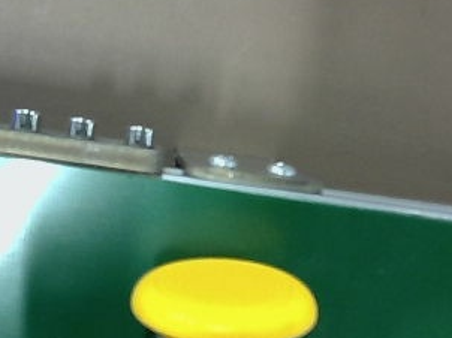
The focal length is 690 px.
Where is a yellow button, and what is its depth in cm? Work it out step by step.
Position in the image: (220, 308)
Edge pixels: (131, 302), (316, 316)
Size in pixels = sqrt((316 - 131)^2 + (316 - 302)^2) = 186 px
Real size ≈ 4.7 cm
Distance = focal length * real size / size in pixels = 690 * 4.7 / 186 = 17.4 cm
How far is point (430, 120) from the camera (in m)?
0.245
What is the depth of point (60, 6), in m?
0.243
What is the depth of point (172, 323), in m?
0.165
